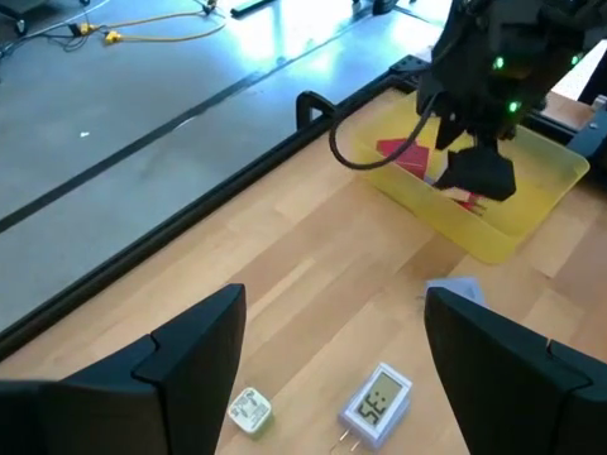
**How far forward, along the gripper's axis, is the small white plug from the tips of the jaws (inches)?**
7.8

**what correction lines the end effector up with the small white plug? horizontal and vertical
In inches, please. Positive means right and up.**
-2.0, -8.7

